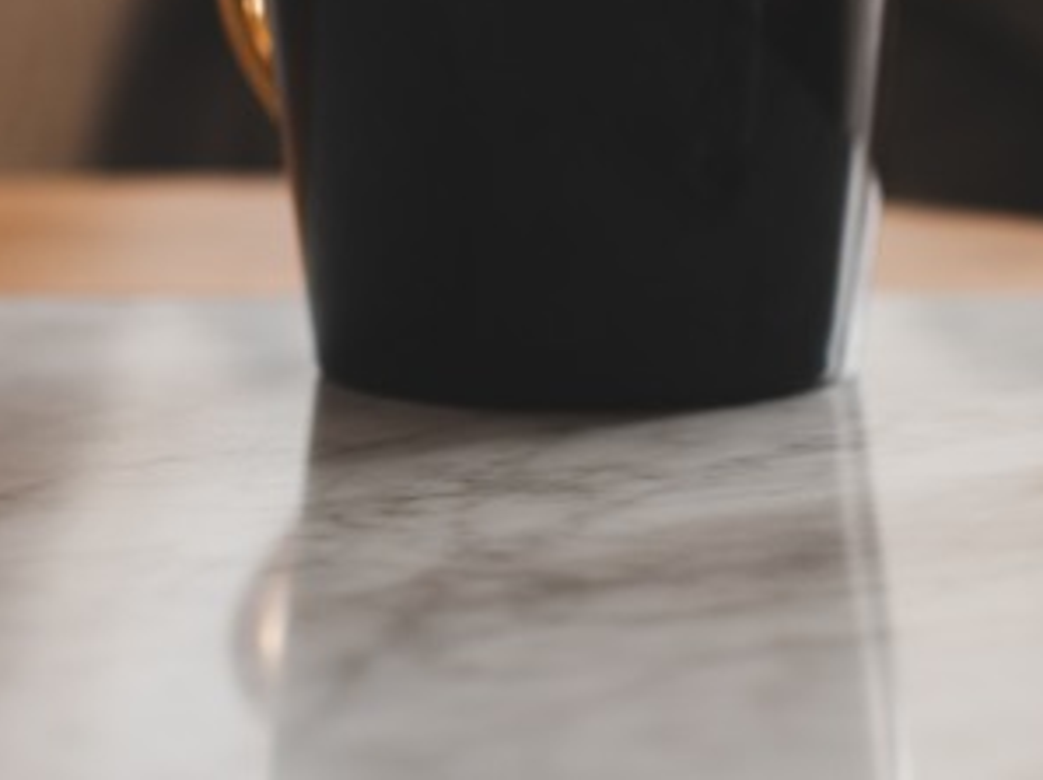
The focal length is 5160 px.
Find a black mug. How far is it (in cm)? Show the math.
Location: (575, 120)
Edges: (232, 43), (876, 190)
Size in the image = √((876 − 232)² + (190 − 43)²) = 661 px
Physical size ≈ 12.3 cm
Distance from the camera = focal length × physical size ÷ size in the image = 5160 × 12.3 ÷ 661 = 96.0 cm
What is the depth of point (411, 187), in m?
0.966
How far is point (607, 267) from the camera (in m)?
0.960
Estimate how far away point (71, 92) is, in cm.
152.4
